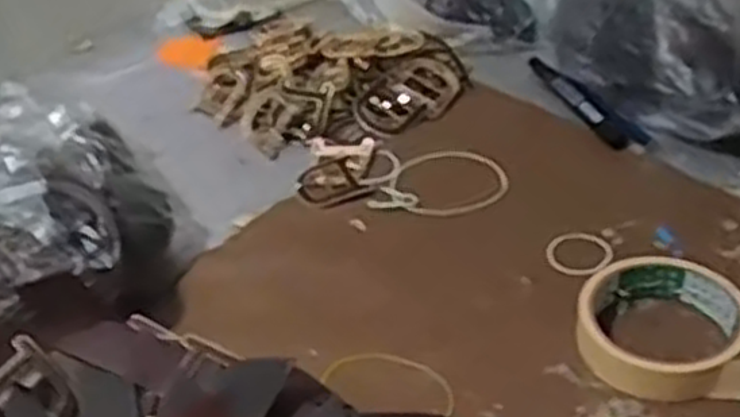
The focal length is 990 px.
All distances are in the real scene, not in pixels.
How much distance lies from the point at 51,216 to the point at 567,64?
42.4 cm

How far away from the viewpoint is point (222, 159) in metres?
0.765

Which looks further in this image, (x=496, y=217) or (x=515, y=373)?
(x=496, y=217)

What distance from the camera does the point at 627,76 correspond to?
0.742 meters

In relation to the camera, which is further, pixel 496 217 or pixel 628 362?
pixel 496 217

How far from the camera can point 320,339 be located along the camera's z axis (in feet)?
1.946

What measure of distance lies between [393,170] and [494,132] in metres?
0.100

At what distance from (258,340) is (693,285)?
26.0 centimetres

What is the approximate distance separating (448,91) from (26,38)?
14.75 inches

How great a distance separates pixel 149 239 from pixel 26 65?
12.78 inches

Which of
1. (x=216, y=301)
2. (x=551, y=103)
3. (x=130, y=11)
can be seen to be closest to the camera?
(x=216, y=301)

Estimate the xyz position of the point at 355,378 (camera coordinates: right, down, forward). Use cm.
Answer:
(-0.8, 10.0, 57.7)

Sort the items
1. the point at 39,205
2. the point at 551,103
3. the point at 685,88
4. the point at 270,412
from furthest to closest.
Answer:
the point at 551,103 → the point at 685,88 → the point at 39,205 → the point at 270,412

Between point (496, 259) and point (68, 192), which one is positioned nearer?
point (68, 192)

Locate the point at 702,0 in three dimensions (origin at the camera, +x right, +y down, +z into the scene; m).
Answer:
(0.225, -0.141, 0.685)

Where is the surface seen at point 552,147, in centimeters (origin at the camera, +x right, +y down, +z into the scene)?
(13.6, -4.5, 74.5)

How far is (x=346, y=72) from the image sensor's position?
0.781 m

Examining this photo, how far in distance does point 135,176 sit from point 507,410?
282mm

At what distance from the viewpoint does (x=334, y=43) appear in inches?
32.90

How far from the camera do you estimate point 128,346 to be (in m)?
0.545

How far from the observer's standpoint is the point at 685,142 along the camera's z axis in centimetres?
72.8

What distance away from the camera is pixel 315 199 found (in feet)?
2.312

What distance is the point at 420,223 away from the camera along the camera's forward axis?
0.669m
